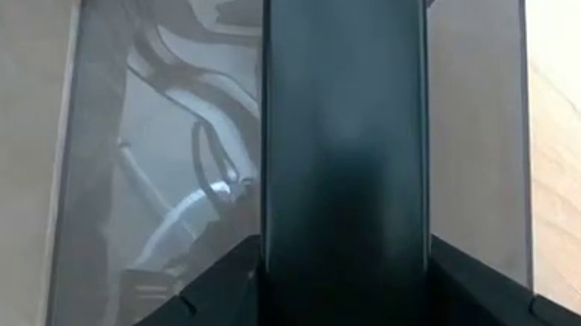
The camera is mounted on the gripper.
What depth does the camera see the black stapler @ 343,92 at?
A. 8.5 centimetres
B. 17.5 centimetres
A.
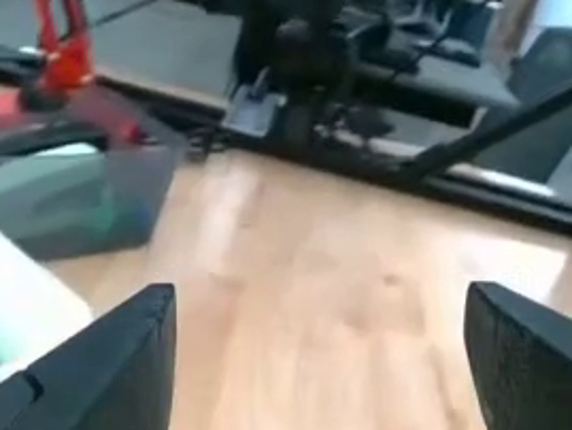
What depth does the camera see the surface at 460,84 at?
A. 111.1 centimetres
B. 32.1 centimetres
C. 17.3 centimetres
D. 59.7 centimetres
A.
